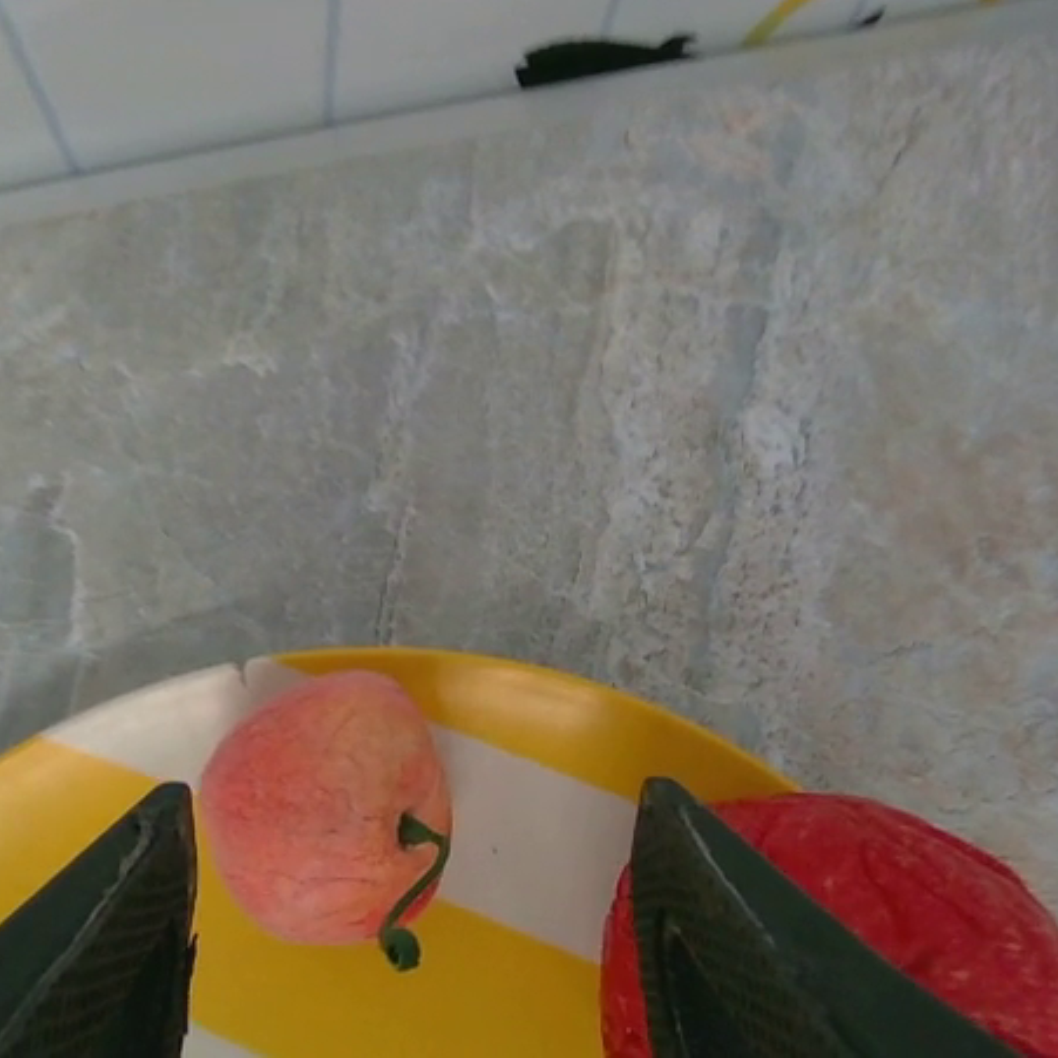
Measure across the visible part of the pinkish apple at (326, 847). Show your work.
Physical size ~ 4.0 cm
Endpoints: (326, 674), (326, 944)
Apparent size = 944 - 674 = 270 px
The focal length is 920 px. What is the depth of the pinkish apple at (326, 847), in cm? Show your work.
Distance = focal length * physical size / apparent size = 920 * 4.0 / 270 = 13.6 cm
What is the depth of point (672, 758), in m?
0.166
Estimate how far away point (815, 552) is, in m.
0.190
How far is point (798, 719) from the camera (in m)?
0.180
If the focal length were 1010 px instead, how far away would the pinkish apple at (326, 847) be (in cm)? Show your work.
Distance = focal length * physical size / apparent size = 1010 * 4.0 / 270 = 15.0 cm
